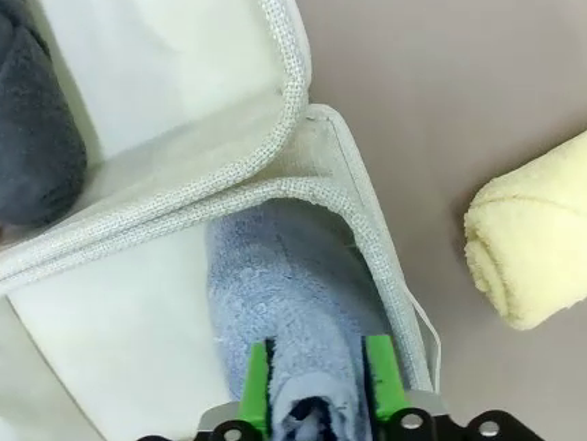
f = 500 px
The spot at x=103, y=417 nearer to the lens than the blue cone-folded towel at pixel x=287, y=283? no
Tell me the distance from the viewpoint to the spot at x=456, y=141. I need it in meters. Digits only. 0.281
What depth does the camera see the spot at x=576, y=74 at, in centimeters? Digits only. 26.2
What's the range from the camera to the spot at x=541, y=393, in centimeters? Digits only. 34.8
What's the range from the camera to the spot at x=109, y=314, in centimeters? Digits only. 32.7
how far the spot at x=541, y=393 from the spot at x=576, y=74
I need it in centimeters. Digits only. 24.5
